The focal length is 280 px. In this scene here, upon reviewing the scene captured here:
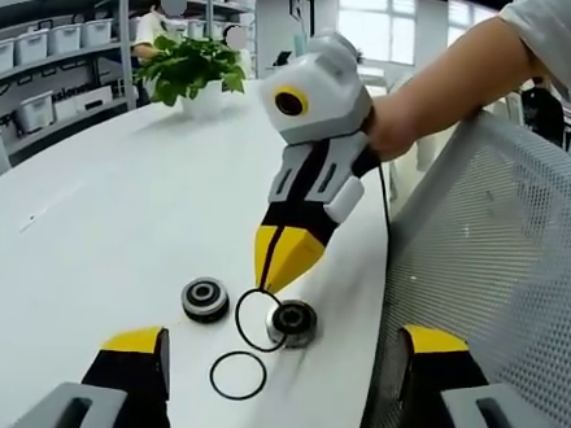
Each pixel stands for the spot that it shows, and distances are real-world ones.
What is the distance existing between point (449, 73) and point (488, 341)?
253 mm

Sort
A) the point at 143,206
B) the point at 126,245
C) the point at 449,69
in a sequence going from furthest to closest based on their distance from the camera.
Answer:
1. the point at 143,206
2. the point at 126,245
3. the point at 449,69

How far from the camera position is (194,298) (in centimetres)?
22.3

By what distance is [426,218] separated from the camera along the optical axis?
0.297m

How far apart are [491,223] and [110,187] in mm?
577

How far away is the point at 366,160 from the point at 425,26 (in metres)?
5.699

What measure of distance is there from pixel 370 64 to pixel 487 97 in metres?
5.365

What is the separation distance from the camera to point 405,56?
427.0 centimetres

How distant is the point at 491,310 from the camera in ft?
0.494

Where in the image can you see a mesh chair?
(535, 280)

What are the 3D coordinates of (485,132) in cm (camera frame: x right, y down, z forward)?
(20.9, -8.4, 22.2)

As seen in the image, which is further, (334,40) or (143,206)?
(143,206)

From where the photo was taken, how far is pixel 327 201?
0.177 meters

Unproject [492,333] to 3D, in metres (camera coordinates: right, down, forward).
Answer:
(0.144, 0.086, 0.138)

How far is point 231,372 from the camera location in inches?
7.25

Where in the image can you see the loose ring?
(213, 378)

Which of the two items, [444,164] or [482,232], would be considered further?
[444,164]

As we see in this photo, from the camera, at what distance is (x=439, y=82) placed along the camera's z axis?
0.746 feet

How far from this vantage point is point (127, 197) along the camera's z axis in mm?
413
